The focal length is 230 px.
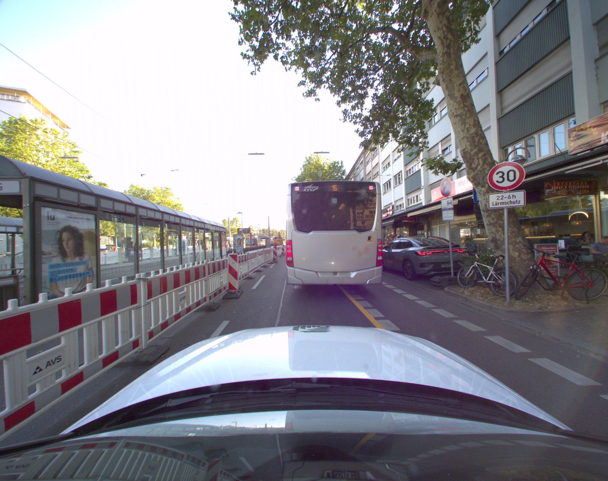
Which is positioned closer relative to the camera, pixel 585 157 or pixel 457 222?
pixel 585 157

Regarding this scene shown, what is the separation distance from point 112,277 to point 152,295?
2.27 feet

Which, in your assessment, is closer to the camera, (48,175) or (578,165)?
(48,175)

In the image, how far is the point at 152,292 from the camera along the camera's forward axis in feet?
10.6

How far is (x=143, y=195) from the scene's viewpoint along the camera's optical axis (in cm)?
5859

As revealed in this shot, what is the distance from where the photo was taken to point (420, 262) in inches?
309

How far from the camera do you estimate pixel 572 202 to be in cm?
1156

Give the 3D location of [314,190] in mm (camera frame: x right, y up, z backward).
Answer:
(153, 1220, -5778)

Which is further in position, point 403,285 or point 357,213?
point 403,285

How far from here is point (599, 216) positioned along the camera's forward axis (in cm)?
788

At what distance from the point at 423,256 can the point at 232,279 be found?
20.6ft

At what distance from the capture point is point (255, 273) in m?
11.2

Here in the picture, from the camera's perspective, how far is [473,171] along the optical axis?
5300 mm

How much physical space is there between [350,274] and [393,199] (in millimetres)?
22557

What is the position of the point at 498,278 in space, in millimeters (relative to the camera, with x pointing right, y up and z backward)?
(4383, -903, -5250)

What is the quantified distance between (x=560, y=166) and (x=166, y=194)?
74350 mm

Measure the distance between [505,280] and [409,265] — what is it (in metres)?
3.34

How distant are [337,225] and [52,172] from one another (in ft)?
20.8

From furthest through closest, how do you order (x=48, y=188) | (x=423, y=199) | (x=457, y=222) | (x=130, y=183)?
(x=423, y=199) > (x=457, y=222) > (x=48, y=188) > (x=130, y=183)

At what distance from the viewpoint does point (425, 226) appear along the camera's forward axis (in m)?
19.1

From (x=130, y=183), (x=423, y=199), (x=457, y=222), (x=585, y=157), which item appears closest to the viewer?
(x=130, y=183)

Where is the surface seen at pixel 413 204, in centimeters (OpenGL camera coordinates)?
(973, 319, -2105)

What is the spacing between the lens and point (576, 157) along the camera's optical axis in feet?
21.4
